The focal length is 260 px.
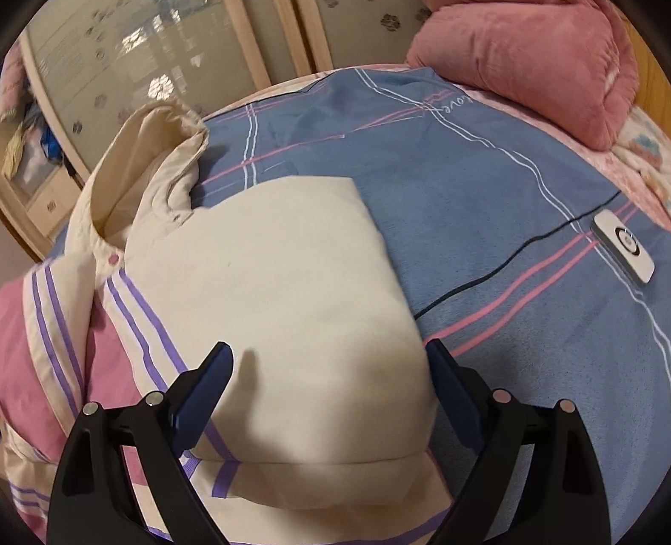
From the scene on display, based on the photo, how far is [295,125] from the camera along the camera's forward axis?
420 millimetres

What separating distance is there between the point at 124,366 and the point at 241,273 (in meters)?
0.12

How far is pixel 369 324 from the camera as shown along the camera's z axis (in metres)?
0.11

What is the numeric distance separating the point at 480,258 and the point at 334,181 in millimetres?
126

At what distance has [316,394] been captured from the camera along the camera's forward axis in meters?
0.10

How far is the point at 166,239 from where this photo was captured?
188 mm

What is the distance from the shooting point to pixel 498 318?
14.5 cm

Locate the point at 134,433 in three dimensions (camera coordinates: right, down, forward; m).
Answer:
(-0.056, 0.045, 0.046)

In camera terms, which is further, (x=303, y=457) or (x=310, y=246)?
(x=310, y=246)

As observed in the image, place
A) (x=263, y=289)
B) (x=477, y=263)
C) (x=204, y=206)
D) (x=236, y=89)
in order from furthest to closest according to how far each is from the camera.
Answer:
(x=236, y=89) → (x=204, y=206) → (x=477, y=263) → (x=263, y=289)

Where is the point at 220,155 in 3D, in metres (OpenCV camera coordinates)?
(-0.211, -0.217, 0.417)

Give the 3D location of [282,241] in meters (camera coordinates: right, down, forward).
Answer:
(-0.032, -0.019, 0.154)

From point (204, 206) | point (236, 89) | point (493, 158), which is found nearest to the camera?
point (493, 158)

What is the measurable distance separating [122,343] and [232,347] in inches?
4.58

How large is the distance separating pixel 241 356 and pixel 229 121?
2.033 feet

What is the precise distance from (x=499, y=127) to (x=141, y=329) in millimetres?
476

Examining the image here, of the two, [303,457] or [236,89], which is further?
[236,89]

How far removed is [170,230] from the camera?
23.0 centimetres

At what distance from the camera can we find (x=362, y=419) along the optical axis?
0.291 feet

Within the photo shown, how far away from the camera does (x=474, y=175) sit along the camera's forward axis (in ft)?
0.77

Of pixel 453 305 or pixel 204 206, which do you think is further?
pixel 204 206

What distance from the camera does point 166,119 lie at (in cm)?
31.4

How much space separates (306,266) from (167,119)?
0.40 meters
